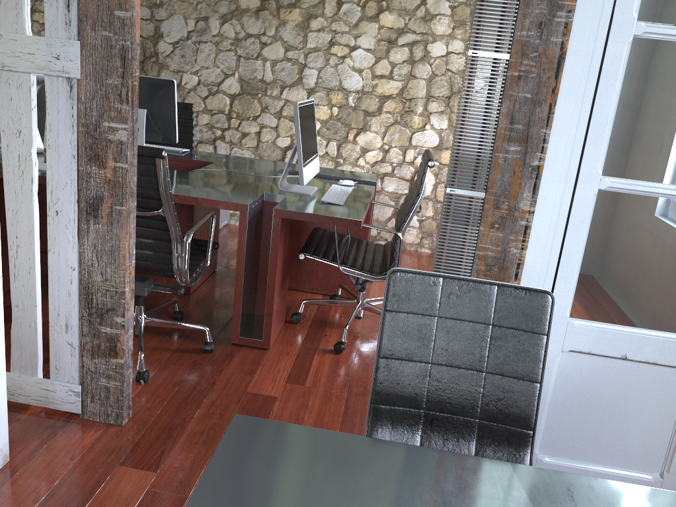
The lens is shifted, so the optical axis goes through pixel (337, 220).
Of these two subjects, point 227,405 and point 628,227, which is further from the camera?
point 227,405

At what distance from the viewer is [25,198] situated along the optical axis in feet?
6.75

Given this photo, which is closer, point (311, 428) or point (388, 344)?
point (311, 428)

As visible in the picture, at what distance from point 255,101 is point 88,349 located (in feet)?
9.77

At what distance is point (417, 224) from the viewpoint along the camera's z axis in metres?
4.82

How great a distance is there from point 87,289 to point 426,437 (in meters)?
1.31

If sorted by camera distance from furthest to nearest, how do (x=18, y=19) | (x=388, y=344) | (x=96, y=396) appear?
(x=96, y=396) > (x=18, y=19) > (x=388, y=344)

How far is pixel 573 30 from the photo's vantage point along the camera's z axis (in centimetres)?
161

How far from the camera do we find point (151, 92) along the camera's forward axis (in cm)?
367

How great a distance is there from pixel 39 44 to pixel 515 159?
156 cm

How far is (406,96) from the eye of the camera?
4595 millimetres

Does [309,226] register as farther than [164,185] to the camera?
Yes

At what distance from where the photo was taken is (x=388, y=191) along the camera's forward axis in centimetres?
480

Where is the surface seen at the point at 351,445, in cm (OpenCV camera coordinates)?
(3, 46, 120)

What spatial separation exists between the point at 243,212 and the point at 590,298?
1592 millimetres

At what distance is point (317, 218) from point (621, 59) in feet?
4.89

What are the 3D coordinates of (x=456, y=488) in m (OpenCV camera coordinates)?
(0.23, 0.51, 1.11)

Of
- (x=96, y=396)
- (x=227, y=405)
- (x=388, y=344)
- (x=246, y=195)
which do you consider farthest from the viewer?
(x=246, y=195)

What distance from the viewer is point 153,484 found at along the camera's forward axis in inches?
76.7

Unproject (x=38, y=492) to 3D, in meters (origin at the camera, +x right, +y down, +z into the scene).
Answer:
(-0.95, 0.86, 1.86)

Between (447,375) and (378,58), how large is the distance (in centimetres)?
347

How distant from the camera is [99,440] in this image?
2134 mm

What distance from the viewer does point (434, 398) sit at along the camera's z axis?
1.52 m
